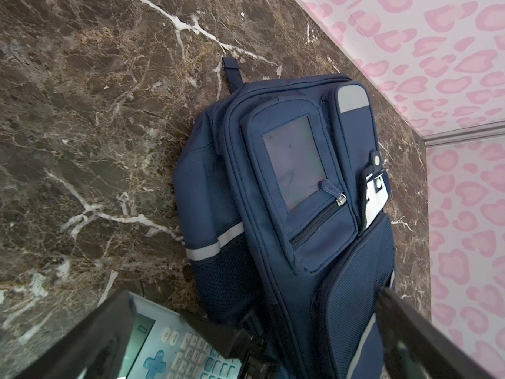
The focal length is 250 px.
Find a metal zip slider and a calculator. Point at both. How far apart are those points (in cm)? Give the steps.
Metal zip slider: at (326, 184), depth ≈ 29.3 cm
Calculator: at (168, 356), depth ≈ 23.3 cm
Difference across the image ≈ 22.0 cm
Depth difference = 29.3 − 23.3 = 6.0 cm
Total distance = √(difference across the image² + depth difference²) = √(22.0² + 6.0²) = 22.8 cm
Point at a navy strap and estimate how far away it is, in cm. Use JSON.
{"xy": [230, 62], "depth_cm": 34.5}
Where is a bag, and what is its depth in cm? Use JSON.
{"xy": [279, 176], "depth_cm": 25.9}
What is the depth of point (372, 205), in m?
0.36
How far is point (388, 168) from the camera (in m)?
0.63
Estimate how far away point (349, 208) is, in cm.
30.6
